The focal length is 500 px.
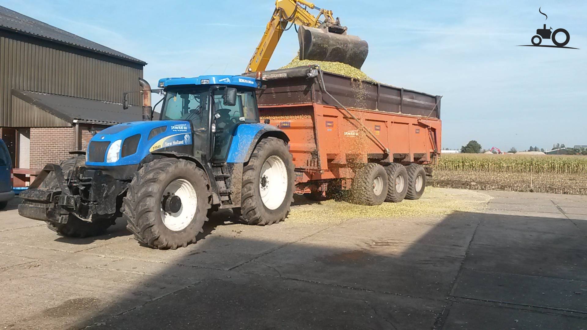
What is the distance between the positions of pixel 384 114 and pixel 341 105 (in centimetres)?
208

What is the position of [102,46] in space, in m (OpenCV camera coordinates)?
(-9.27, -5.75, 24.33)

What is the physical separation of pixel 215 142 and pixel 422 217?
195 inches

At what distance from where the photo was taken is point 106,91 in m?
23.2

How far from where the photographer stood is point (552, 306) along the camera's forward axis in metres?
4.91

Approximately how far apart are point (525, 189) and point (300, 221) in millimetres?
12717

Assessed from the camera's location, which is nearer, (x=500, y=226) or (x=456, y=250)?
(x=456, y=250)

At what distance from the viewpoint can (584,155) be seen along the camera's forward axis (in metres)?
42.3

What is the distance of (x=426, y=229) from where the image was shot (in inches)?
363

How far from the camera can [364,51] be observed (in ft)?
41.5

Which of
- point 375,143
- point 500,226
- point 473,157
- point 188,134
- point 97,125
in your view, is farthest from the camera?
point 473,157

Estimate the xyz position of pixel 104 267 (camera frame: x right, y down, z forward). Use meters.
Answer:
(-2.32, 1.26, 6.15)

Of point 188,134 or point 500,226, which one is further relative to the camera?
point 500,226

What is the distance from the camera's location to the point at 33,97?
755 inches

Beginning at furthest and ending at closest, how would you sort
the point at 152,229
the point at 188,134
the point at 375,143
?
the point at 375,143 → the point at 188,134 → the point at 152,229

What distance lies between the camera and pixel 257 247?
7344 millimetres

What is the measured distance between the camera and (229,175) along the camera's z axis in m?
8.45

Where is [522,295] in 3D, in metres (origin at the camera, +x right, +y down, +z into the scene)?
(2.40, 1.37, 5.25)

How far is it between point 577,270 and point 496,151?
185 ft

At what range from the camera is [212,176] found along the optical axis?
8.11m

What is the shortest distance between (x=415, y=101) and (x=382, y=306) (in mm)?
10376

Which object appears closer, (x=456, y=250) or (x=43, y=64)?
(x=456, y=250)

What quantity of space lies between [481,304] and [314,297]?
5.40ft
